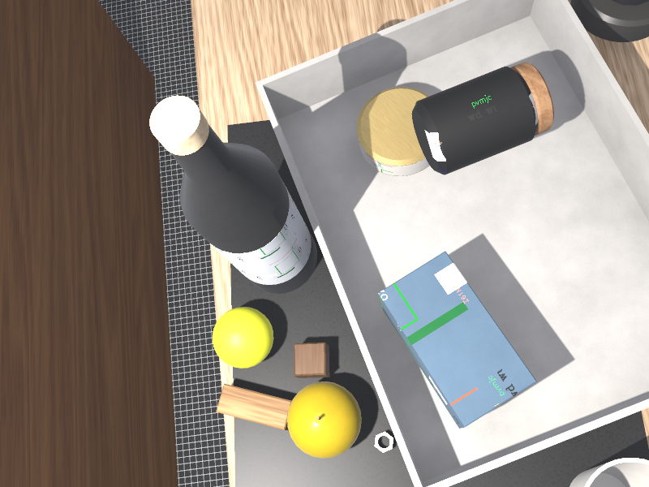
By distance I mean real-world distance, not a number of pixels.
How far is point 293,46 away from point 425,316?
35.4cm

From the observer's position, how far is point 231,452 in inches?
24.23

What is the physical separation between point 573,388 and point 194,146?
0.406m

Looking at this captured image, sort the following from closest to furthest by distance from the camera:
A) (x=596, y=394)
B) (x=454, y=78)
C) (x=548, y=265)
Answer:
(x=596, y=394), (x=548, y=265), (x=454, y=78)

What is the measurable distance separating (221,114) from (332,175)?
5.74 inches

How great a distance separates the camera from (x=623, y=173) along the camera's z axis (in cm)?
63.1

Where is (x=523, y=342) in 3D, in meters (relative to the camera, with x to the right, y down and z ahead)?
(0.183, 0.091, 0.604)

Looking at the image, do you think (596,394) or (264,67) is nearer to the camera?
(596,394)

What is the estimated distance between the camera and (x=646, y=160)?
1.899 ft

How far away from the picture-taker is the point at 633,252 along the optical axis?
0.613 metres

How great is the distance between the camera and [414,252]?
642 millimetres

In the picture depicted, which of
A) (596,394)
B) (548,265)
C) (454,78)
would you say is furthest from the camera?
(454,78)

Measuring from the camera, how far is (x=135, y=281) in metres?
1.337

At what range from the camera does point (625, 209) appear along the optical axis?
626mm

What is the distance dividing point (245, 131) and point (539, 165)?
1.003ft

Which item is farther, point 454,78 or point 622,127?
point 454,78

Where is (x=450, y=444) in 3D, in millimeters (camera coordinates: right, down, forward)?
(113, 179, 588)

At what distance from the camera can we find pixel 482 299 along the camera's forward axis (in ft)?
2.035

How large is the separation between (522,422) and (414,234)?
0.199m

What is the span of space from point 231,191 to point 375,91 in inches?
12.08

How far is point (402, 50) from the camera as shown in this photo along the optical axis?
669 millimetres

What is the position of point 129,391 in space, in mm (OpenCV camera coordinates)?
(-361, 274, 1220)
